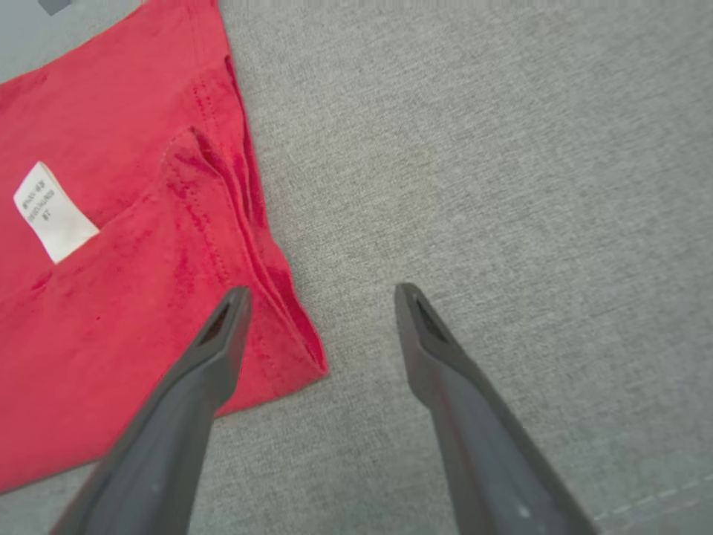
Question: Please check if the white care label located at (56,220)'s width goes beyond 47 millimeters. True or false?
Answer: false

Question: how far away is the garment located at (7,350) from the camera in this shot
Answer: 15.1 centimeters

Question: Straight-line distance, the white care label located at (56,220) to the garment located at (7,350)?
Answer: 6.2 centimeters

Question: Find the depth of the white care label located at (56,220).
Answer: 14.2 centimeters

